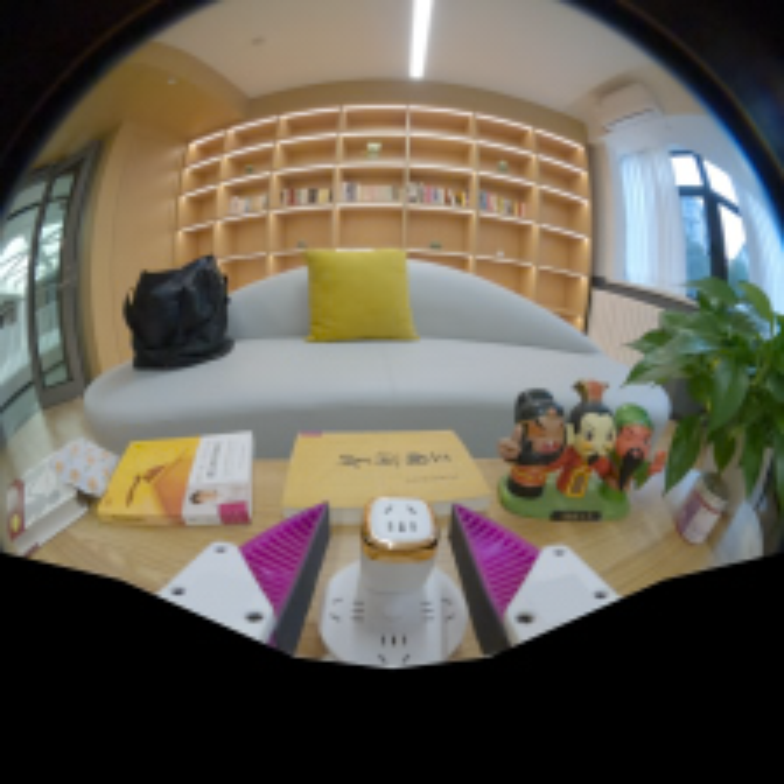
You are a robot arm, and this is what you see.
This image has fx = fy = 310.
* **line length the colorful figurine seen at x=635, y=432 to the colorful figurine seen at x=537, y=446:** 122 mm
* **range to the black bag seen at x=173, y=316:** 692 mm
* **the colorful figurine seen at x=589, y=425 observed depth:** 252 mm
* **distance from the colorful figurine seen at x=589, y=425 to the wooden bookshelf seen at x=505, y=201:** 2713 mm
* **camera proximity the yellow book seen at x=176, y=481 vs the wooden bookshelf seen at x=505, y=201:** the yellow book
